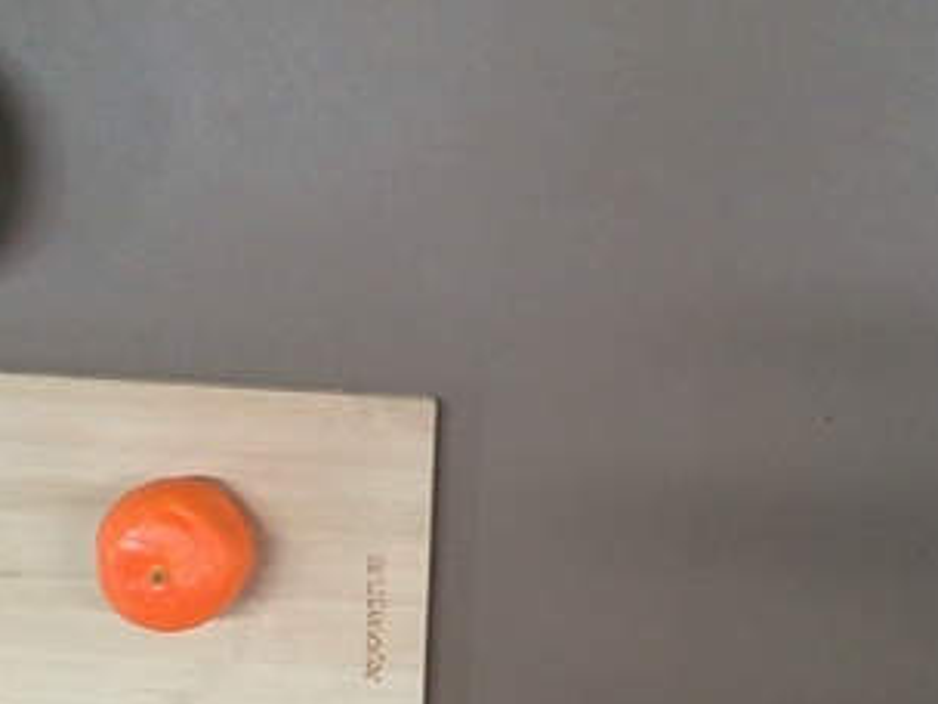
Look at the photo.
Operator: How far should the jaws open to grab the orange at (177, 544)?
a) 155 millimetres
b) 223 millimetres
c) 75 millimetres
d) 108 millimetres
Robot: c
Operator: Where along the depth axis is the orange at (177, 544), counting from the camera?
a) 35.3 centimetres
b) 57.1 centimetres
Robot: b
